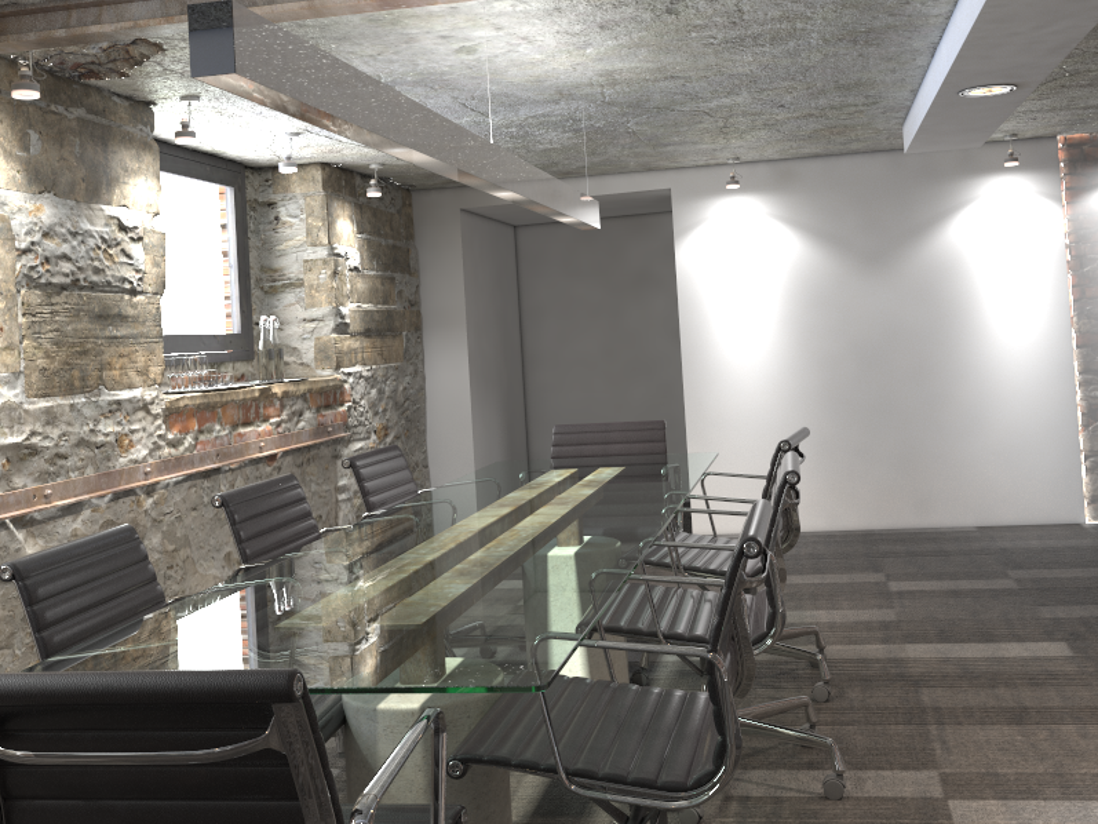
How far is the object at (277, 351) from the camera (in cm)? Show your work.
Edge pixels: (275, 316), (278, 381)
Actual span ≈ 29.7 cm
Apparent span = √((278 - 275)² + (381 - 316)²) = 65 px
Focal length ≈ 1220 px
Depth = focal length · actual span / apparent span = 1220 · 29.7 / 65 = 557.4 cm
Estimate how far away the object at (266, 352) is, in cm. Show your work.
Edge pixels: (266, 315), (268, 380)
Actual span ≈ 29.3 cm
Apparent span = √((268 - 266)² + (380 - 315)²) = 65 px
Depth = focal length · actual span / apparent span = 1220 · 29.3 / 65 = 549.9 cm
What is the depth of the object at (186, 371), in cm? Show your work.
Edge pixels: (166, 372), (215, 372)
Actual span ≈ 19.3 cm
Apparent span = 215 - 166 = 49 px
Depth = focal length · actual span / apparent span = 1220 · 19.3 / 49 = 480.5 cm
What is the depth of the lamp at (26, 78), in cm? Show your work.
Edge pixels: (29, 51), (29, 100)
Actual span ≈ 14.2 cm
Apparent span = 100 - 51 = 49 px
Depth = focal length · actual span / apparent span = 1220 · 14.2 / 49 = 353.6 cm
